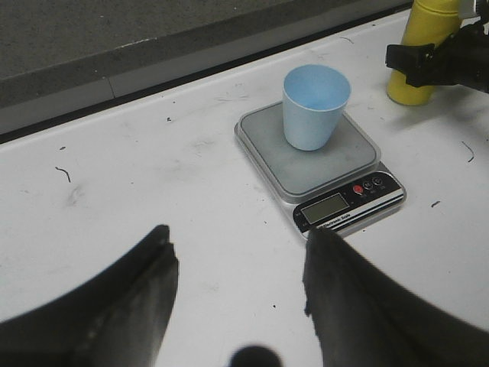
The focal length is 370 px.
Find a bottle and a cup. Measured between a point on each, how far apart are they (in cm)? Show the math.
Bottle: pixel (433, 19), depth ≈ 44.5 cm
Cup: pixel (316, 89), depth ≈ 44.2 cm
Difference in the image plane ≈ 16.1 cm
Depth difference = 44.5 − 44.2 = 0.3 cm
Total distance = √(difference in the image plane² + depth difference²) = √(16.1² + 0.3²) = 16.1 cm
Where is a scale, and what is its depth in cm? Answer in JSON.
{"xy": [337, 186], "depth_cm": 44.9}
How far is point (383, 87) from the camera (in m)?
0.59
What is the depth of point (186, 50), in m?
0.54
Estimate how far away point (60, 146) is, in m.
0.51
